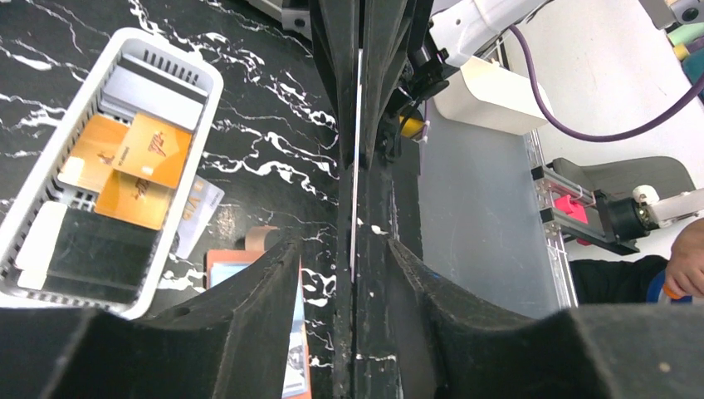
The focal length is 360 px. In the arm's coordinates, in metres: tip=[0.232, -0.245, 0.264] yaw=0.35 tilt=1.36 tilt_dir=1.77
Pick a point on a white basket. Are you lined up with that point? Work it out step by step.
White basket: pixel (133, 41)
Where the gripper would land, going straight down: (189, 313)
Error right in the image ≈ -0.108 m
Error up in the image ≈ 0.247 m
Image right, in the arm's axes = (cos(yaw), sin(yaw)) = (cos(0.35), sin(0.35)) = (0.939, 0.343)
Image up, in the arm's axes = (-sin(yaw), cos(yaw)) = (-0.343, 0.939)
Move = error right × image right + error up × image up = -0.108 × (0.939, 0.343) + 0.247 × (-0.343, 0.939) = (-0.186, 0.195) m
Target = tip + move = (0.232, -0.245) + (-0.186, 0.195) = (0.046, -0.050) m
Length of the move = √((-0.186)² + 0.195²) = 0.269 m
Lined up (within 0.02 m)? 0.269 ≥ 0.02, so no
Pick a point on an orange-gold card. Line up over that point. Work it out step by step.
Orange-gold card: pixel (153, 153)
Where the gripper would land, going straight down: (189, 313)
Error right in the image ≈ -0.065 m
Error up in the image ≈ 0.134 m
Image right, in the arm's axes = (cos(yaw), sin(yaw)) = (cos(0.35), sin(0.35)) = (0.939, 0.343)
Image up, in the arm's axes = (-sin(yaw), cos(yaw)) = (-0.343, 0.939)
Move = error right × image right + error up × image up = -0.065 × (0.939, 0.343) + 0.134 × (-0.343, 0.939) = (-0.107, 0.104) m
Target = tip + move = (0.232, -0.245) + (-0.107, 0.104) = (0.125, -0.141) m
Length of the move = √((-0.107)² + 0.104²) = 0.149 m
Already lined up (within 0.02 m)? 0.149 ≥ 0.02, so no
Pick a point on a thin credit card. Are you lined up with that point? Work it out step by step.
Thin credit card: pixel (206, 194)
Where the gripper would land, going straight down: (189, 313)
Error right in the image ≈ -0.005 m (as if seen from straight overhead; perspective puts the point's pixel right of the landing spot)
Error up in the image ≈ 0.121 m
Image right, in the arm's axes = (cos(yaw), sin(yaw)) = (cos(0.35), sin(0.35)) = (0.939, 0.343)
Image up, in the arm's axes = (-sin(yaw), cos(yaw)) = (-0.343, 0.939)
Move = error right × image right + error up × image up = -0.005 × (0.939, 0.343) + 0.121 × (-0.343, 0.939) = (-0.046, 0.112) m
Target = tip + move = (0.232, -0.245) + (-0.046, 0.112) = (0.186, -0.133) m
Length of the move = √((-0.046)² + 0.112²) = 0.121 m
Lined up (within 0.02 m)? 0.121 ≥ 0.02, so no
